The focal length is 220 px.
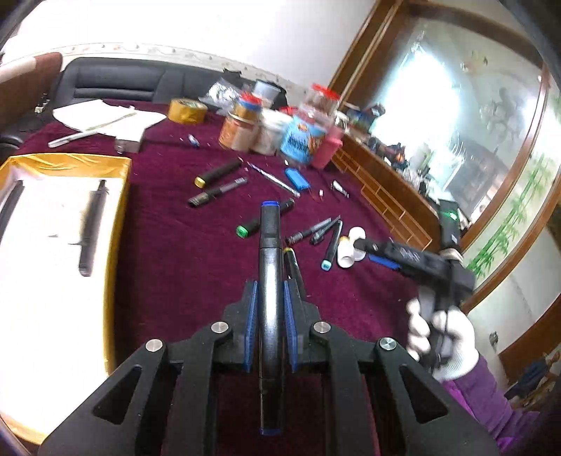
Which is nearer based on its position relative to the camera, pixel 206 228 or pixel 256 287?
pixel 256 287

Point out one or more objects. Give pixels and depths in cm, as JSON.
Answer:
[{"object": "maroon counter", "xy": [182, 267], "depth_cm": 21.4}]

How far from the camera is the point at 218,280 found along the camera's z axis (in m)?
0.224

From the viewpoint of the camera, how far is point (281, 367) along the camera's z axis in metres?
0.096

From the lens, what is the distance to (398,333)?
10.70 inches

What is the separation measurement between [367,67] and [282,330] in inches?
69.27

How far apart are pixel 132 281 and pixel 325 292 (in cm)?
23.4

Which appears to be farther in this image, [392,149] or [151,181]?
[392,149]

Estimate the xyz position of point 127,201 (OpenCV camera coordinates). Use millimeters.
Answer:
(-188, -39, 240)

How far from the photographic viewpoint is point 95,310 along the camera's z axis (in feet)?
0.435

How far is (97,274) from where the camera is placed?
0.156m

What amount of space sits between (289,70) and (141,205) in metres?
1.833

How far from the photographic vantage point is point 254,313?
0.094 metres

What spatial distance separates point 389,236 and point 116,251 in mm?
562

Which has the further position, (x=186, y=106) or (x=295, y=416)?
(x=186, y=106)

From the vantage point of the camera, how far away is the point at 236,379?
0.153 meters

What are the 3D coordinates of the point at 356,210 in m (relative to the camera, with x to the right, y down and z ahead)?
(0.229, -0.053, 0.540)

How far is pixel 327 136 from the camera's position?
22.20 inches
